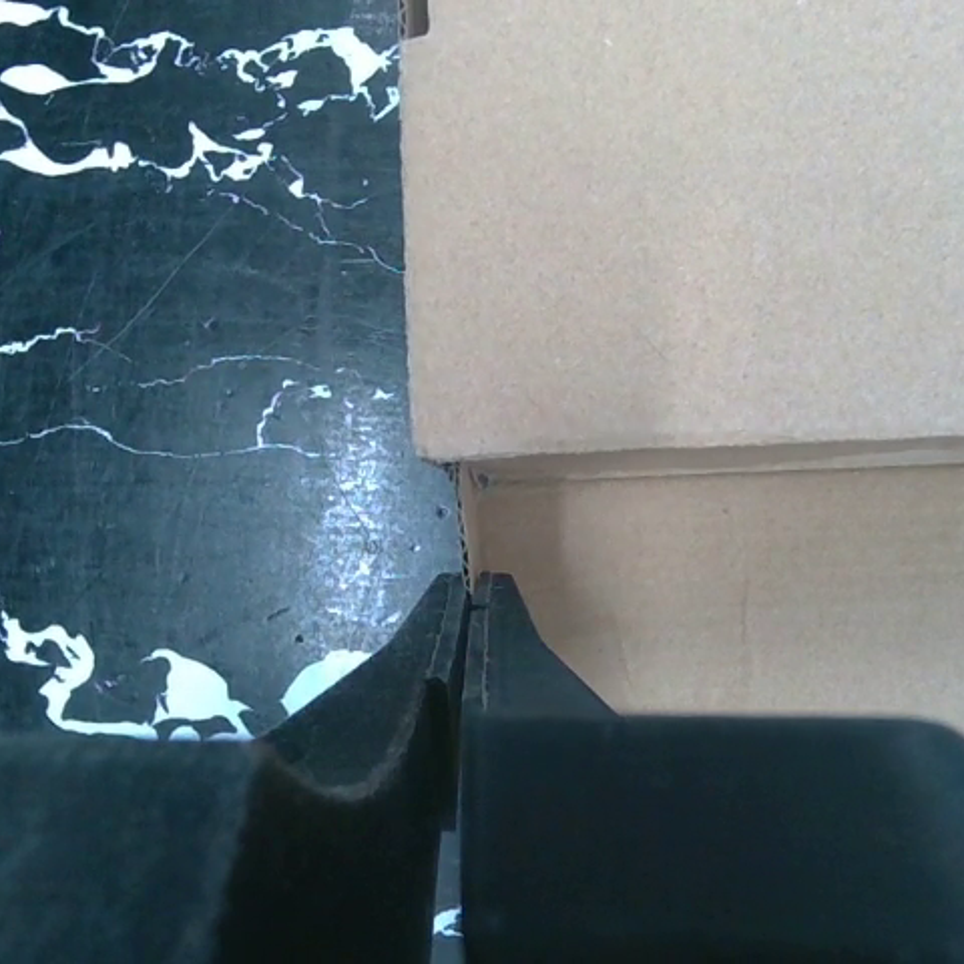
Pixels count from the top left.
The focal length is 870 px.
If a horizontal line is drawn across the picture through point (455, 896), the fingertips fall above it.
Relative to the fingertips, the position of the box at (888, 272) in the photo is higher.
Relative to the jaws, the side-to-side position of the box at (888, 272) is 5.9 cm right.
